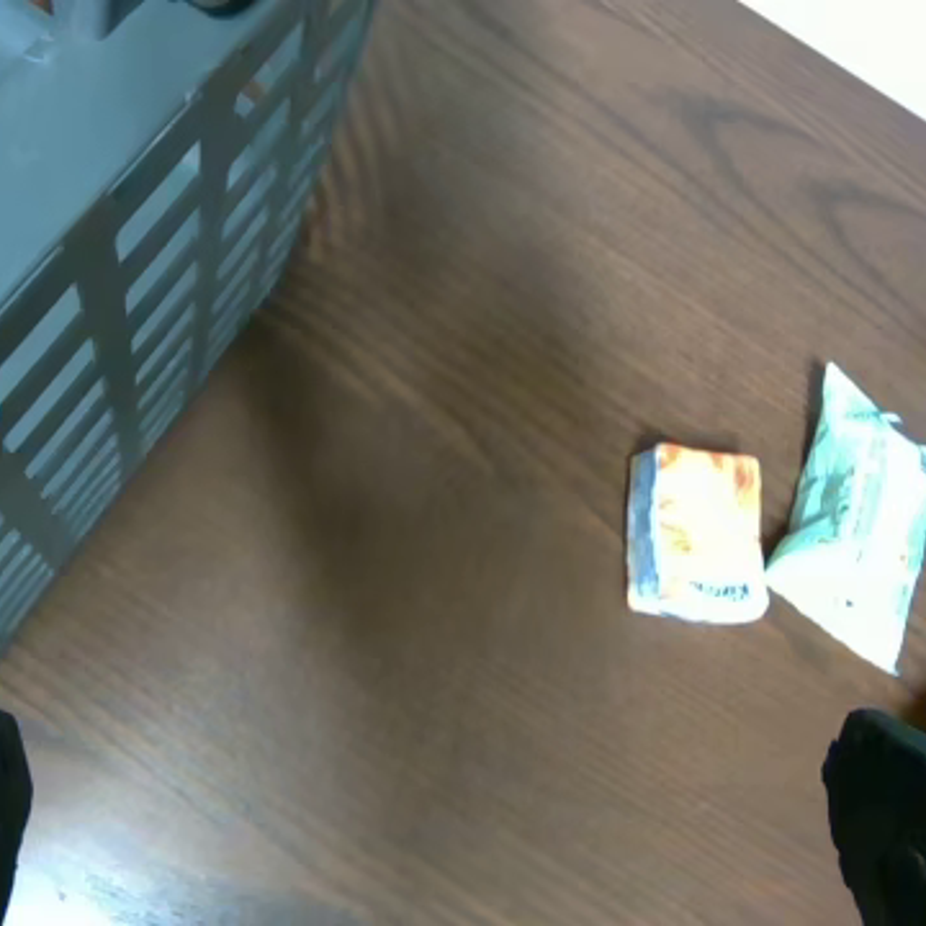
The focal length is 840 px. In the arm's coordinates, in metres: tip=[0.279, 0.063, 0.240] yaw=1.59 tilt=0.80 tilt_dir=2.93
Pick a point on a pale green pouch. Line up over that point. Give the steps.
Pale green pouch: at (844, 564)
Spot straight below the gripper: (263, 745)
Offset right in the image: about 0.243 m
Offset up in the image: about 0.076 m
Image right, in the arm's axes = (cos(yaw), sin(yaw)) = (cos(1.59), sin(1.59)) = (-0.019, 1.000)
Image up, in the arm's axes = (-sin(yaw), cos(yaw)) = (-1.000, -0.019)
Move = offset right * image right + offset up * image up = 0.243 * (-0.019, 1.000) + 0.076 * (-1.000, -0.019) = (-0.081, 0.242) m
New position = tip + move = (0.279, 0.063) + (-0.081, 0.242) = (0.198, 0.305) m
Distance to move = sqrt((-0.081)^2 + 0.242^2) = 0.255 m
Lined up to begin with (within 0.02 m)? 0.255 >= 0.02, so no
